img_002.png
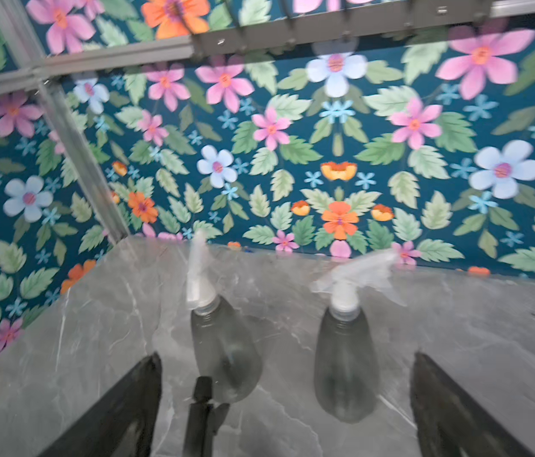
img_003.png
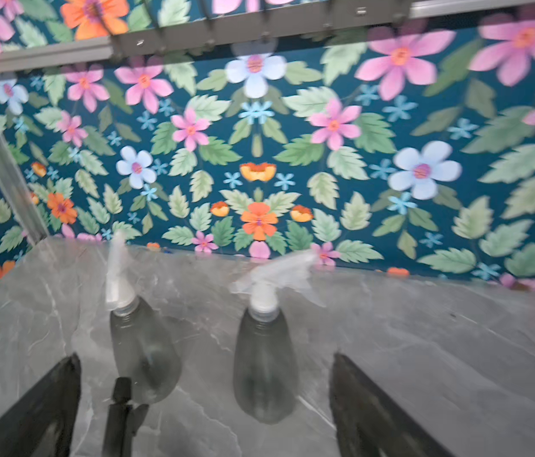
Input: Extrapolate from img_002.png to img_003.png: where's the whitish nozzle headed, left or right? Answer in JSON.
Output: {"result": "left"}
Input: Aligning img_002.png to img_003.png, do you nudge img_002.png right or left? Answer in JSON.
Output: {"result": "left"}
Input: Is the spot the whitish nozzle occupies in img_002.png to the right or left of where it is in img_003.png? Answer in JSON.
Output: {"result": "right"}
